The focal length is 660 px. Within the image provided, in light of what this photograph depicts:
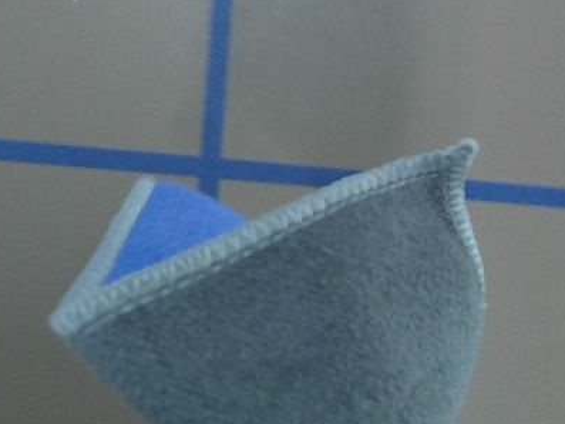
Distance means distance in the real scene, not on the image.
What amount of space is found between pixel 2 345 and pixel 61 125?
104 millimetres

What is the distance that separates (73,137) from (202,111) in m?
0.06

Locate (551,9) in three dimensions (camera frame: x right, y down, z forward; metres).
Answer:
(0.134, -0.101, 0.326)

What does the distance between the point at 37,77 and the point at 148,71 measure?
51mm

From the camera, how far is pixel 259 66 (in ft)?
1.04

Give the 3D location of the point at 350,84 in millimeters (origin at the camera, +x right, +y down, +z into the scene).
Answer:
(33, -62, 318)

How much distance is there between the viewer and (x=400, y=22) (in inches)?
12.65

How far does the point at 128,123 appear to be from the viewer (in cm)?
31.3

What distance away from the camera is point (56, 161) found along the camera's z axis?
0.31 metres

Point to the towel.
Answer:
[315, 364]

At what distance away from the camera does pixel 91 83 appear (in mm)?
311

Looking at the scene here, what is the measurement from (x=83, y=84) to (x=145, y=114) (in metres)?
0.03

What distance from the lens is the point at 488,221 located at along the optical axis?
12.63 inches

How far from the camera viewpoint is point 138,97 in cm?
31.3

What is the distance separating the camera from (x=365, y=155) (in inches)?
12.47
